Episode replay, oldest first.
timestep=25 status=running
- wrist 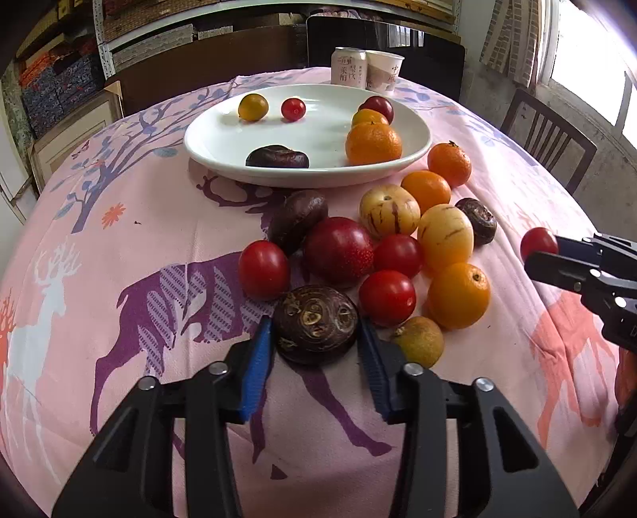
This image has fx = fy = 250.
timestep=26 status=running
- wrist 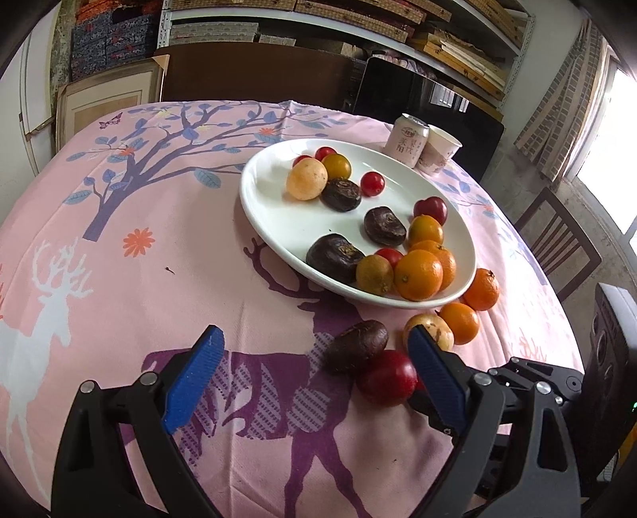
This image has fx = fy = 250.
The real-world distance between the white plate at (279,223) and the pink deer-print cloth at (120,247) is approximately 14.8 centimetres.
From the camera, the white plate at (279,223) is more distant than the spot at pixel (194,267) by 4.2 centimetres.
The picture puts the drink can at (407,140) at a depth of 35.2 centimetres.
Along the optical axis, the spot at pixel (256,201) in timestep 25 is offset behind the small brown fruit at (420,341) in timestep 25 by 8.3 centimetres.
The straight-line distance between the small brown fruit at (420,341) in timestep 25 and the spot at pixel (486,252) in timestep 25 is 11.1 centimetres.
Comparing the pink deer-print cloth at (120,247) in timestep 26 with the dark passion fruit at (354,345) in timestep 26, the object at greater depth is the pink deer-print cloth.
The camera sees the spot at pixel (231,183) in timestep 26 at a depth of 25.0 centimetres.
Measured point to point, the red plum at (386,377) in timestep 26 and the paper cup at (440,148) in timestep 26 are 39.8 centimetres apart.
